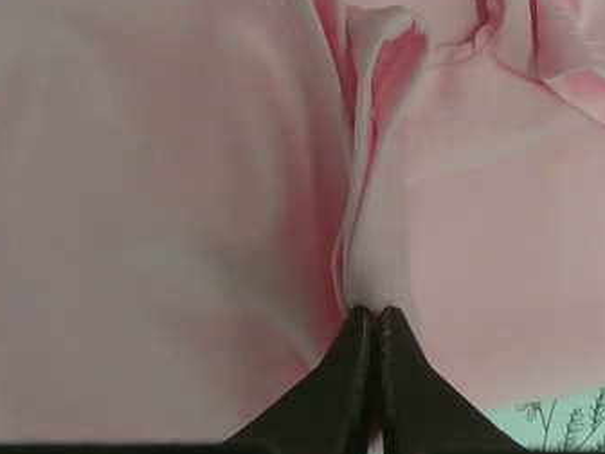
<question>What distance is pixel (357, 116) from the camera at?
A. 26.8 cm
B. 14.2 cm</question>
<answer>B</answer>
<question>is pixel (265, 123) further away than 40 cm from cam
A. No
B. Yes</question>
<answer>A</answer>
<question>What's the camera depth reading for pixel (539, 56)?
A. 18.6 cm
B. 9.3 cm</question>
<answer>A</answer>
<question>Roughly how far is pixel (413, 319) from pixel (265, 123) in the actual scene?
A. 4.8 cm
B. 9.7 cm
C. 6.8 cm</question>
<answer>C</answer>
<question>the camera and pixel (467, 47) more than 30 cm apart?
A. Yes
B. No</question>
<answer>B</answer>
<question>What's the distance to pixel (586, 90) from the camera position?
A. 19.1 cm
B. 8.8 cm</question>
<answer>A</answer>
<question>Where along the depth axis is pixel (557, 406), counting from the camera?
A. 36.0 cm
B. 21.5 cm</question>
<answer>B</answer>
